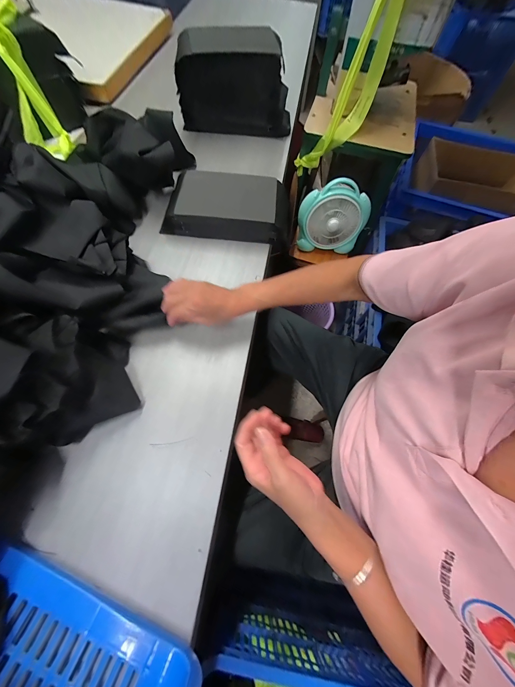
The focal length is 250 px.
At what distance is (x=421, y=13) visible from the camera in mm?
591

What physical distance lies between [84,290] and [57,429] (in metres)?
0.210

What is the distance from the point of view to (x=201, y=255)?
1.874 feet

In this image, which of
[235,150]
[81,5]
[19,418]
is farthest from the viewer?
[81,5]

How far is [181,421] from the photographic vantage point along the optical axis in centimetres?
42.7

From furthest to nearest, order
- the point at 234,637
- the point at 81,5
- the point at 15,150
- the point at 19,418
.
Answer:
the point at 81,5 → the point at 234,637 → the point at 15,150 → the point at 19,418

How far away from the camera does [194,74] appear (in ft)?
1.992

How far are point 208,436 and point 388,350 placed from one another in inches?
24.08

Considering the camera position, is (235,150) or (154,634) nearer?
(154,634)

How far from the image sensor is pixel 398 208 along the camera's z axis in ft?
3.646

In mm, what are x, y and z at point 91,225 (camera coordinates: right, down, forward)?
(-296, -210, 449)

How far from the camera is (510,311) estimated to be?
7.59 inches

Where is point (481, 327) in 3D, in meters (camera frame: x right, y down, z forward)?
(0.187, -0.013, 0.210)

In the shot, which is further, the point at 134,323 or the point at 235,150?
the point at 235,150

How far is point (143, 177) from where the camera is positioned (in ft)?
1.796

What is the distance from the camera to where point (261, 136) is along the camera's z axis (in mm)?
738

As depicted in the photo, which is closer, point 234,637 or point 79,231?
point 79,231

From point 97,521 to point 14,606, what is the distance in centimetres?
10.6

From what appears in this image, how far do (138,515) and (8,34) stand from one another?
101.1 centimetres

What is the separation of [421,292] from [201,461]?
386 millimetres

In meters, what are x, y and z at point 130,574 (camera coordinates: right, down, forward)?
(-0.177, 0.321, 0.351)

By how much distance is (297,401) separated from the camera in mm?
1174

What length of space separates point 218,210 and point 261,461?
0.490 m
